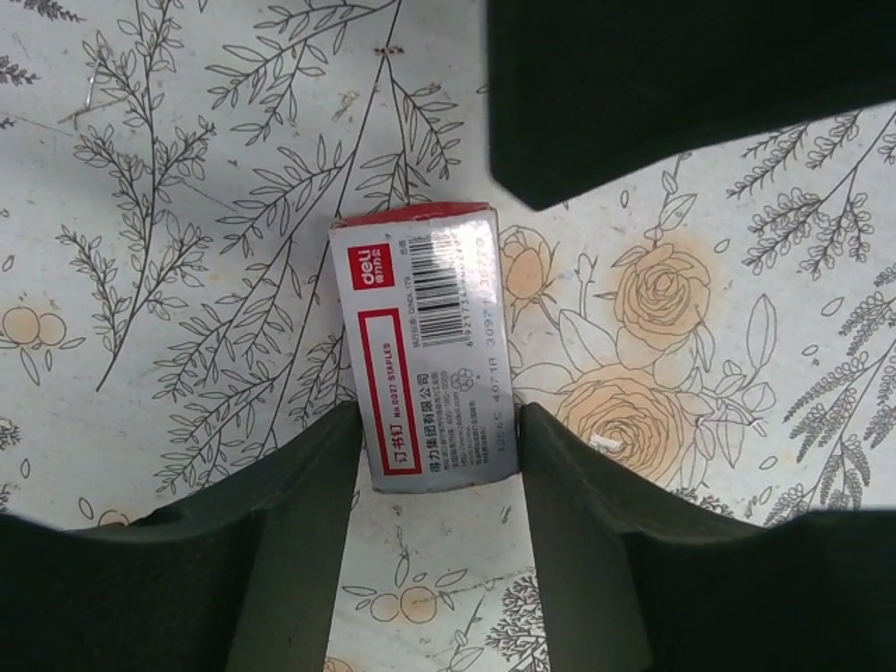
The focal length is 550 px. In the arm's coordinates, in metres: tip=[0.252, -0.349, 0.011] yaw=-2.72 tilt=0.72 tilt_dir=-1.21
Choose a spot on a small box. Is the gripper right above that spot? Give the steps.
Small box: pixel (417, 273)
Where the gripper would land: (437, 411)
Offset right in the image ≈ -0.005 m
Offset up in the image ≈ 0.037 m
Image right, in the arm's axes = (cos(yaw), sin(yaw)) = (cos(-2.72), sin(-2.72)) = (-0.912, -0.409)
Image up, in the arm's axes = (-sin(yaw), cos(yaw)) = (0.409, -0.912)
Move = offset right × image right + offset up × image up = -0.005 × (-0.912, -0.409) + 0.037 × (0.409, -0.912) = (0.020, -0.032) m
Target = tip + move = (0.252, -0.349) + (0.020, -0.032) = (0.272, -0.381) m
Distance to move = √(0.020² + (-0.032)²) = 0.038 m
Lined up (within 0.02 m)? 0.038 ≥ 0.02, so no
